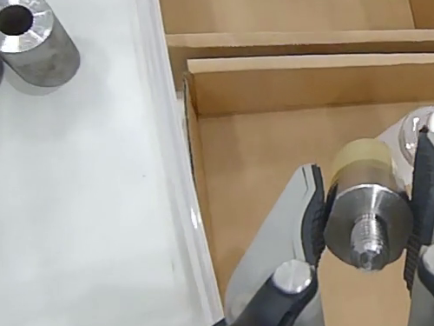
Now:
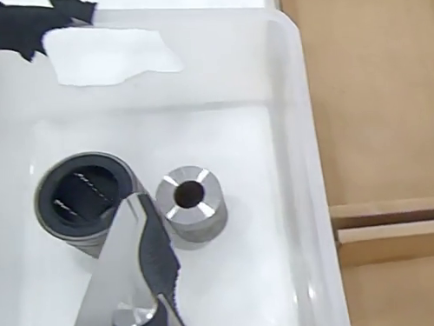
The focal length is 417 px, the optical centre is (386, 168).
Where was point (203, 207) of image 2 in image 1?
[32, 35]
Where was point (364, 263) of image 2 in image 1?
[237, 111]
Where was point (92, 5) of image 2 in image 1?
out of view
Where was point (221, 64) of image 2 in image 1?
out of view
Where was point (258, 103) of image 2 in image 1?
out of view
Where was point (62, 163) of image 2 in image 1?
out of view
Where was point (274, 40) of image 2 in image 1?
out of view
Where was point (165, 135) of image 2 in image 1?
out of view
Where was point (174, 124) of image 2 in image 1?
out of view
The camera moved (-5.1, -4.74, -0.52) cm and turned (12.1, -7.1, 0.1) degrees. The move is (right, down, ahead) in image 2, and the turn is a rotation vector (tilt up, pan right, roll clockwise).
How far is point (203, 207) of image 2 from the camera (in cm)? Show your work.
Match in image 1: (32, 35)
Lens distortion: too large to triangulate
Depth by eye ≈ 25.6 cm
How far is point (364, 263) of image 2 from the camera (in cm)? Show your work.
Match in image 1: (237, 111)
Lens distortion: small
Without the rotation = (237, 111) rotated by (-12.1, 7.1, -0.1) degrees = (294, 200)
Shift in x = 294 - 364 = -70 px
Pixels from centre = 294 - 386 = -92 px
Depth = (focal length * move right - pixels from centre * move ahead) / shift = (417 * (-5.1) - (-92) * (-0.52)) / (-70) = (-2126.7 - 47.84) / (-70) = -2174.54 / (-70) = 31.1 cm
